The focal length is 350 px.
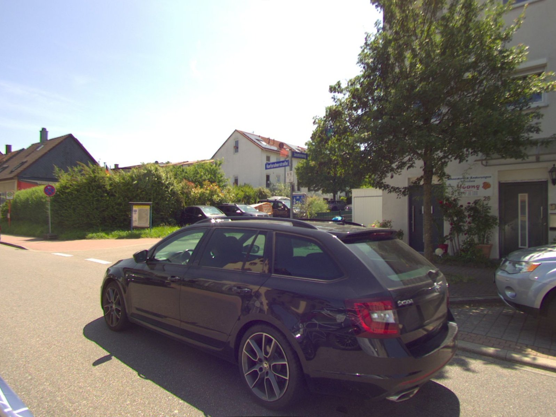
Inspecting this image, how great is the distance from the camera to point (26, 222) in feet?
78.7

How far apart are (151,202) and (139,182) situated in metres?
1.37

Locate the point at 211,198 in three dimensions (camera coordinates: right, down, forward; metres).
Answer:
(-4.66, -0.66, 24.24)

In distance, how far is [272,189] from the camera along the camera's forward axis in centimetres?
5080

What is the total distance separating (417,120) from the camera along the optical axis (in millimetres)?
6230

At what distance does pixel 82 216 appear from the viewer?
19.1m

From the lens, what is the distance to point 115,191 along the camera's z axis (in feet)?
64.3

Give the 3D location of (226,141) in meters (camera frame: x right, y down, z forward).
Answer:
(-8.16, -10.30, 54.59)

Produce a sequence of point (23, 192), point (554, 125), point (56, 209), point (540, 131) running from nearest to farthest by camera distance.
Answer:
1. point (540, 131)
2. point (554, 125)
3. point (56, 209)
4. point (23, 192)

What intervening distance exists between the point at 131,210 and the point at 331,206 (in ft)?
96.4

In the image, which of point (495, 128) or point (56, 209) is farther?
point (56, 209)

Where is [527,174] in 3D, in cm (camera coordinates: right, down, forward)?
(653, -86, 928)

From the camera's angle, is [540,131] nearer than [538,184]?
Yes

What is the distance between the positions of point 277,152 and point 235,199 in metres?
28.3

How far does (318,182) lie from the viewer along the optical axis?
4499 cm

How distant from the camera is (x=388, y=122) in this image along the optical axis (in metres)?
6.19

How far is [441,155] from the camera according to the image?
6.68 meters

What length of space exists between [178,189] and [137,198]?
2848mm

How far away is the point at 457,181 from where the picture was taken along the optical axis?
1025cm

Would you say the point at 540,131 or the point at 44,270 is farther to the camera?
the point at 44,270

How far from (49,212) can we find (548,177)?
22501 millimetres

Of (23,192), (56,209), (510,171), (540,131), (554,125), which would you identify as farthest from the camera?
(23,192)

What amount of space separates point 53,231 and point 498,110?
2139cm
